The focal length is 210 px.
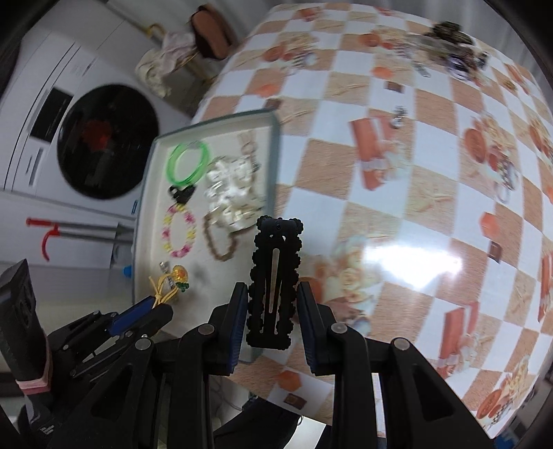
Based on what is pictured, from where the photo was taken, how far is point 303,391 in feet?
0.666

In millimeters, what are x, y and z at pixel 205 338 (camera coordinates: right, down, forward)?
(-25, 40, 72)

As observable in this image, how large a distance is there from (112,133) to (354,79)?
864mm

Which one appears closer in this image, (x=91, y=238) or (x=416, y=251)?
(x=416, y=251)

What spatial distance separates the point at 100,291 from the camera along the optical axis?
1.918 feet

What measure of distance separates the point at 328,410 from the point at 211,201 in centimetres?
30.1

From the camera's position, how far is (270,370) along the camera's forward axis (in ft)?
0.728

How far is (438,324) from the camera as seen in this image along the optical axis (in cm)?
16.2

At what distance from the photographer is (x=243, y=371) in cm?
23.3

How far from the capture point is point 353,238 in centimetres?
20.9

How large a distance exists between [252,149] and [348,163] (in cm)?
12.0

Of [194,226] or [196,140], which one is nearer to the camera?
[194,226]

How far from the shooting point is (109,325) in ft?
0.453

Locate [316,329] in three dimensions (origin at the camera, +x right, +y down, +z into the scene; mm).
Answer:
(20, 40, 83)

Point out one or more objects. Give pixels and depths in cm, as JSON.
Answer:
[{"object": "tray", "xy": [275, 145], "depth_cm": 23.4}, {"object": "black scalloped snap hair clip", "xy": [275, 276], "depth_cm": 12.2}, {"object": "washing machine", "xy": [104, 142], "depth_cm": 58.4}, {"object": "checkered tablecloth", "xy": [397, 193], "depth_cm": 19.6}]

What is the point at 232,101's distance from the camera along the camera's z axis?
287 millimetres

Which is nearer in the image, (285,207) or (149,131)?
(285,207)

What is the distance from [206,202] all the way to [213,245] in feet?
0.195
